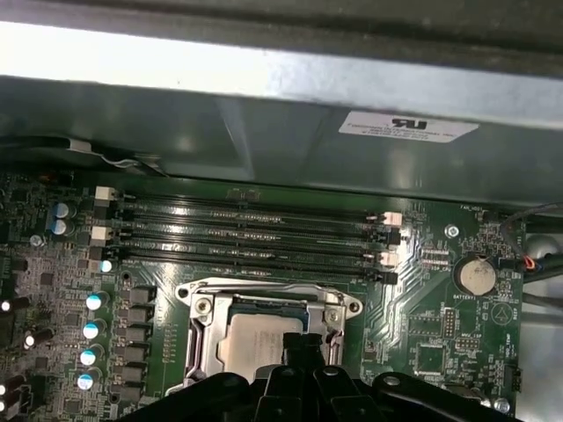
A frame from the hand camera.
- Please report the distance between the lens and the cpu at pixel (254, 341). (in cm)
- 18.3 centimeters
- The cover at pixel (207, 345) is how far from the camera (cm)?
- 18.4 centimeters
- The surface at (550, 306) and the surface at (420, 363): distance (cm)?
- 9.2 centimeters
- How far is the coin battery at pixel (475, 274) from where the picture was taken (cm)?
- 18.9 centimeters
